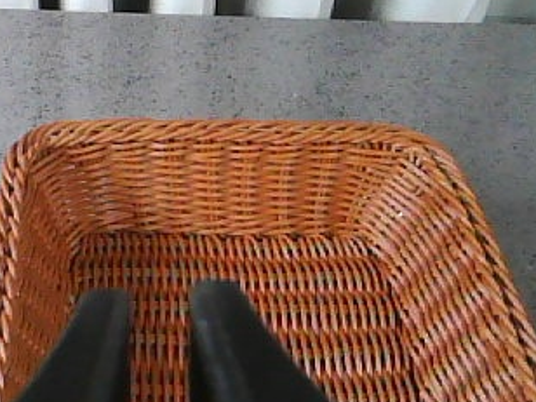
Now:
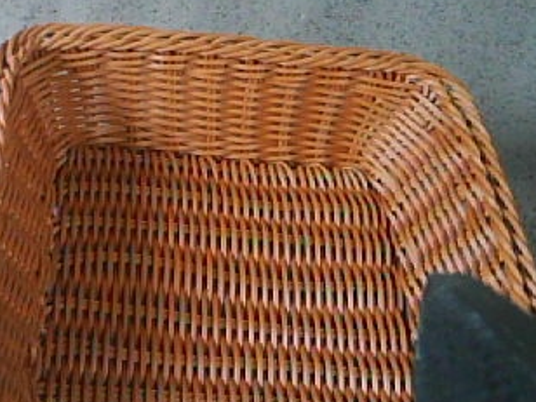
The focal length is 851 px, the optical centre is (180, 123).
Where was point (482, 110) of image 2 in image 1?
[471, 171]
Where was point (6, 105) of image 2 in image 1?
[19, 202]
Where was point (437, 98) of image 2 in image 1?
[423, 163]
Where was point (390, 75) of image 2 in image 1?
[377, 145]
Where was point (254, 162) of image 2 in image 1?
[257, 237]
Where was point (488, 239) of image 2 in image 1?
[481, 294]
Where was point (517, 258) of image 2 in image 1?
[510, 311]
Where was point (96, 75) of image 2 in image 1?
[102, 167]
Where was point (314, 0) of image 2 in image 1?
[304, 78]
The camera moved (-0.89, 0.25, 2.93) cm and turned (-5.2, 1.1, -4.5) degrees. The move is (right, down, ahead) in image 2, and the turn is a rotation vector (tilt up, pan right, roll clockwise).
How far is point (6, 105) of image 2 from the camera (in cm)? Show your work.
Same point in image 1: (19, 202)
Lens distortion: small
Without the rotation = (19, 202) rotated by (5.2, -1.1, 4.5) degrees = (0, 111)
Shift in x = 0 - 6 = -6 px, too small to triangulate
Depth by eye ≈ 39.0 cm
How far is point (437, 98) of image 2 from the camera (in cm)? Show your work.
Same point in image 1: (423, 163)
Lens distortion: small
Without the rotation = (423, 163) rotated by (5.2, -1.1, 4.5) degrees = (404, 104)
Shift in x = 404 - 437 = -33 px
Pixels from centre = 404 - 180 = 224 px
Depth = (focal length × move right - pixels from centre × move ahead) / shift = (851 × (-0.89) - 224 × 2.93) / (-33) = (-757.39 - 656.32) / (-33) = -1413.71 / (-33) = 42.8 cm
